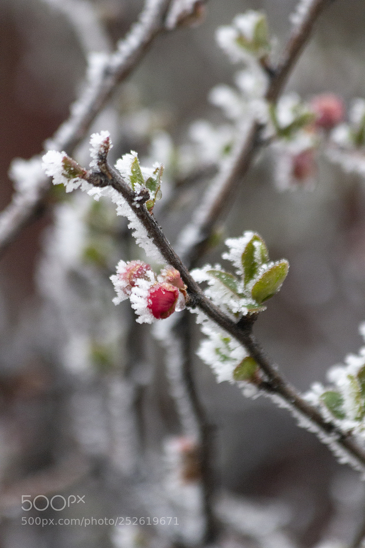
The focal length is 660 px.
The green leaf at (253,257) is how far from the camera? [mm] Close to 170 millimetres.
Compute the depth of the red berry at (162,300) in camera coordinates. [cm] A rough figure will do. The camera is 15 centimetres from the red berry at (162,300).
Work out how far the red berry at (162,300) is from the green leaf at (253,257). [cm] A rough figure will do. Close to 3 centimetres.
